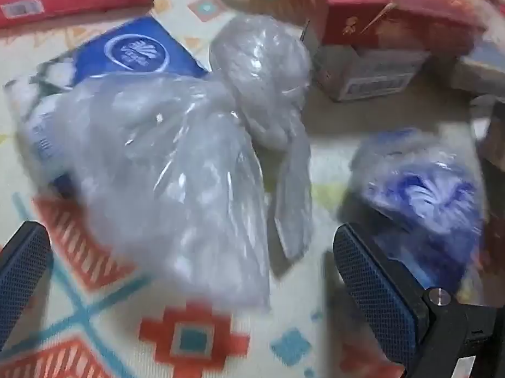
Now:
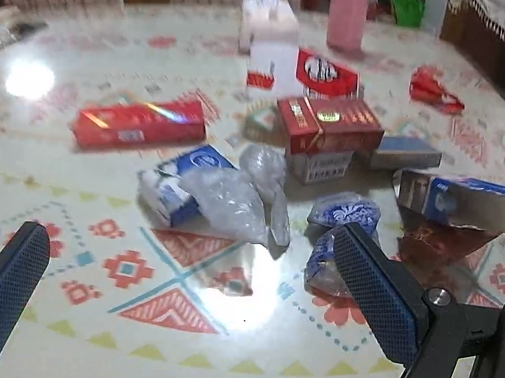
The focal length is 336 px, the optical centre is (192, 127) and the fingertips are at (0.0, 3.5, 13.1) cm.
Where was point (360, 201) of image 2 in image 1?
[449, 165]
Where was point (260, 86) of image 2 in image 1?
out of view
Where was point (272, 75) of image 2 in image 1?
out of view
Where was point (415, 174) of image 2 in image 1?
out of view
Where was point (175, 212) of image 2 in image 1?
[60, 177]
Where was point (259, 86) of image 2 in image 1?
out of view
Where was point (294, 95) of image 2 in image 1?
out of view
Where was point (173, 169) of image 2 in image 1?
[66, 75]
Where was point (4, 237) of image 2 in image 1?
out of view
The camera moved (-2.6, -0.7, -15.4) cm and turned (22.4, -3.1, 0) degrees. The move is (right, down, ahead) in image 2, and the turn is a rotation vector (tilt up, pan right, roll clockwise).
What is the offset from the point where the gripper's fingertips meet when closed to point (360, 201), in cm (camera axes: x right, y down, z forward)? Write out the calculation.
Match in image 1: (449, 165)
Lens distortion: too large to triangulate
Estimated depth: about 23.6 cm
Right of the camera: about 13.2 cm
Down from the camera: about 5.9 cm
From the fingertips = (right, down, depth) - fingertips = (13.2, 5.9, 23.6) - (0.0, 3.5, 13.1) = (13.2, 2.4, 10.5) cm
Between the fingers? no
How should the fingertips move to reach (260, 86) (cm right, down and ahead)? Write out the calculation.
Match in image 1: out of view, so can't triangulate
Estimated depth: about 33.9 cm
Right of the camera = (x - centre x) * depth / focal length = (260 - 192) * 33.9 / 336 = 6.9 cm
Down from the camera = (y - centre y) * depth / focal length = (86 - 127) * 33.9 / 336 = -4.1 cm
From the fingertips = (right, down, depth) - fingertips = (6.9, -4.1, 33.9) - (0.0, 3.5, 13.1) = (6.9, -7.6, 20.8) cm
Between the fingers? no
